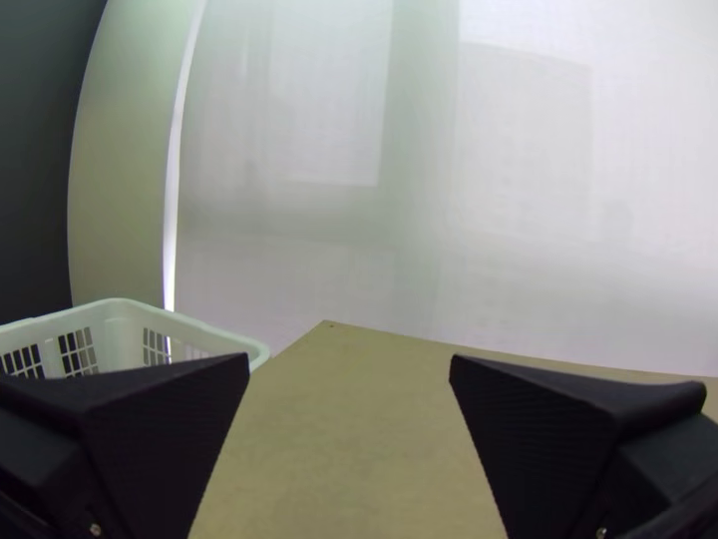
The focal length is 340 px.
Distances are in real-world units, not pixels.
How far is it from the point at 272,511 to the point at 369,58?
67.4 cm

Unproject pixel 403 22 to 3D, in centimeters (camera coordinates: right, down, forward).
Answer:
(8.8, -46.7, 52.6)

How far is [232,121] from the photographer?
2.101 feet

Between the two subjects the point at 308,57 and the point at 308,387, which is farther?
the point at 308,57

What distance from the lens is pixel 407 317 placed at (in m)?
0.622

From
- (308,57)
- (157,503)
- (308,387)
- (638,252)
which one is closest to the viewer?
(157,503)

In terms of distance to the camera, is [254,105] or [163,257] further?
[163,257]

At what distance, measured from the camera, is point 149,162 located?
27.81 inches

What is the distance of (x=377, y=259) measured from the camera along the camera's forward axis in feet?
2.026

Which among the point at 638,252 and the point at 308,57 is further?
the point at 308,57

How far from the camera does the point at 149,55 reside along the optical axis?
0.660 m

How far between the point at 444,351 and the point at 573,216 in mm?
331

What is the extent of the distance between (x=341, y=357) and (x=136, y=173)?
0.706 metres

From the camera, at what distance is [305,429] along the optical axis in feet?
0.983

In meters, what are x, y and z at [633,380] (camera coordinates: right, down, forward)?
(0.459, 0.181, 0.414)

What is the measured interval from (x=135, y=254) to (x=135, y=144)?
0.290m

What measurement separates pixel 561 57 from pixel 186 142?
31.53 inches

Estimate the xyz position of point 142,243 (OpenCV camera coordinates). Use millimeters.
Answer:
(-551, -70, 751)

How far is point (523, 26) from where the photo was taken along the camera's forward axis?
471 millimetres

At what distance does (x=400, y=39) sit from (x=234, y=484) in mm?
696

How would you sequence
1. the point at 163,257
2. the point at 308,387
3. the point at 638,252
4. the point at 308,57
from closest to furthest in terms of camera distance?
the point at 308,387 → the point at 638,252 → the point at 308,57 → the point at 163,257

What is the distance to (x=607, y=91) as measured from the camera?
449mm

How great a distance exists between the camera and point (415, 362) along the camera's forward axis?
1.544ft
